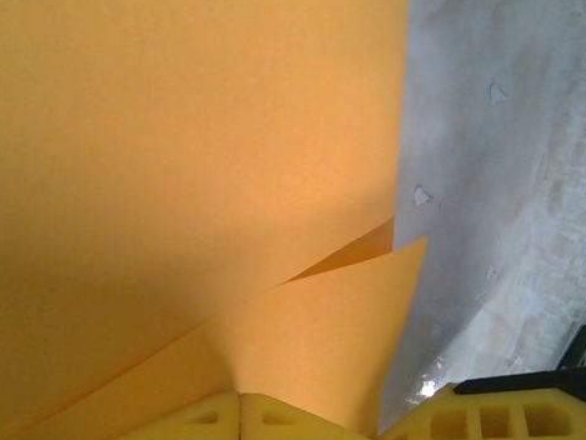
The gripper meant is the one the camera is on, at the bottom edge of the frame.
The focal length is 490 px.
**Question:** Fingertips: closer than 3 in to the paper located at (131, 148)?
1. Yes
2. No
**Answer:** 1.

